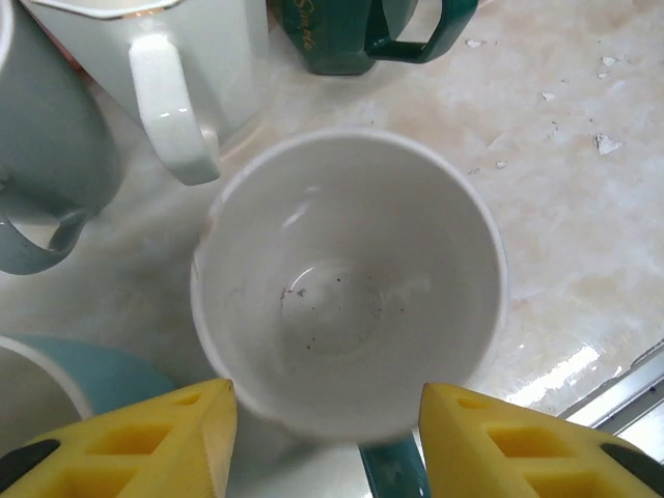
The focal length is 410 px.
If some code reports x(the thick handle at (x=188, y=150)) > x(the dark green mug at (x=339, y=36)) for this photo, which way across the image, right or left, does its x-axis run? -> left
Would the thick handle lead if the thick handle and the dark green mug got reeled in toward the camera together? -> yes
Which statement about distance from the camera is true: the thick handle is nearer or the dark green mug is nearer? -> the thick handle is nearer
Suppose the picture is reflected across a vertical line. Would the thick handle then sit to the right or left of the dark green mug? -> right
